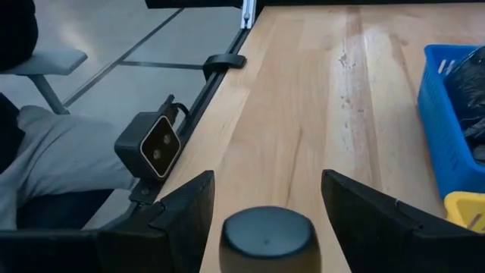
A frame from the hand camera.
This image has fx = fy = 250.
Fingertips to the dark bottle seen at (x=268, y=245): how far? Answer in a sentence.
The dark bottle seen at (x=268, y=245) is 4.2 cm away.
